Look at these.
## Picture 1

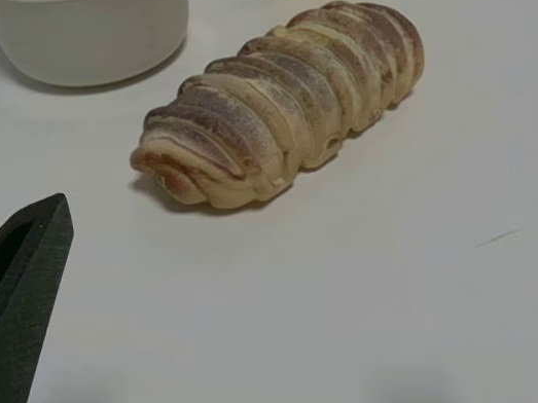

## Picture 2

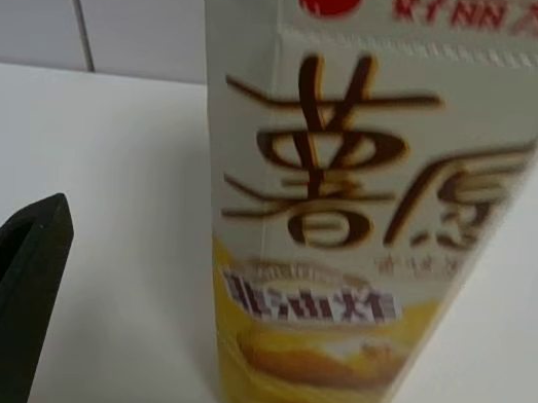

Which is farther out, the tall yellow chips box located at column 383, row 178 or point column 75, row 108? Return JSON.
{"result": "point column 75, row 108"}
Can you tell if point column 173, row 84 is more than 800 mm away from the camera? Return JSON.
{"result": false}
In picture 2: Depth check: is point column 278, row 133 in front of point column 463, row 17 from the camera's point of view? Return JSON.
{"result": false}
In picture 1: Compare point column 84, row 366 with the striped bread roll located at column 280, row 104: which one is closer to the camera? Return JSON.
{"result": "point column 84, row 366"}
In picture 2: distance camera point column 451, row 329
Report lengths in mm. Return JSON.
{"result_mm": 289}
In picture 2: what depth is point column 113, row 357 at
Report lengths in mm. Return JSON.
{"result_mm": 271}
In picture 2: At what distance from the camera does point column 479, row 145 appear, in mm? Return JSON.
{"result_mm": 107}
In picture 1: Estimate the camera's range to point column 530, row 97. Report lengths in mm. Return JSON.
{"result_mm": 334}
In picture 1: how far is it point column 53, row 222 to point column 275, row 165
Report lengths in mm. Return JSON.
{"result_mm": 163}
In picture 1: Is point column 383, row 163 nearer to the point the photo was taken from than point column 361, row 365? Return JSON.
{"result": false}
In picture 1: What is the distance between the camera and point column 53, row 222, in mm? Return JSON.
{"result_mm": 111}
